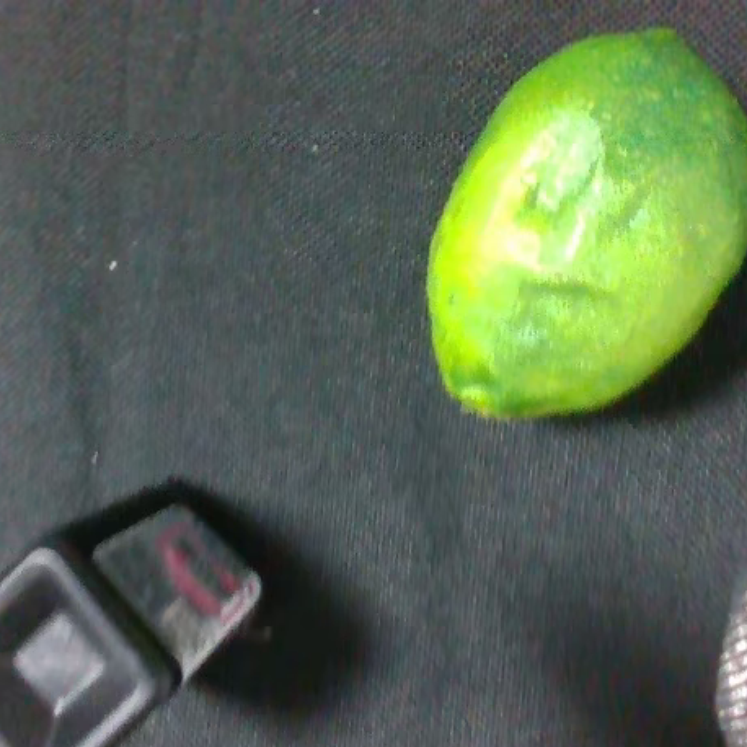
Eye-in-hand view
Question: What's the overall length of the lime?
Answer: About 3.3 inches

Question: How about the lime, does it exceed 4 inches across? Answer yes or no.
Answer: No

Question: Guess how far the lime is from the lens.
Answer: About 7.5 inches

